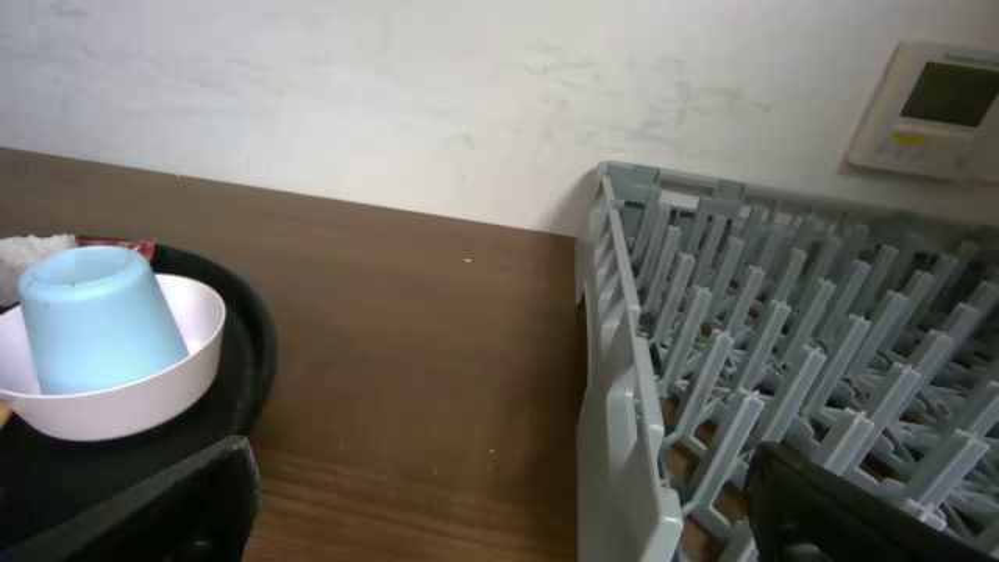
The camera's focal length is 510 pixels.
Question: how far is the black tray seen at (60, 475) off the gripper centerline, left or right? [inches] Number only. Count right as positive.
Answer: -9.1

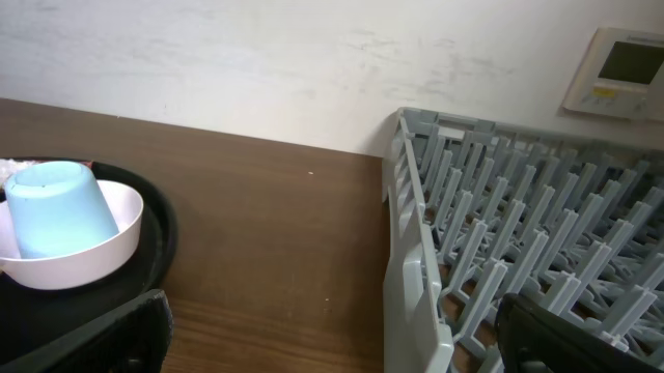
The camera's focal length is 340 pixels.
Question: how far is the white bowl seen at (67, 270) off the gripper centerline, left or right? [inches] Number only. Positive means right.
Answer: -8.1

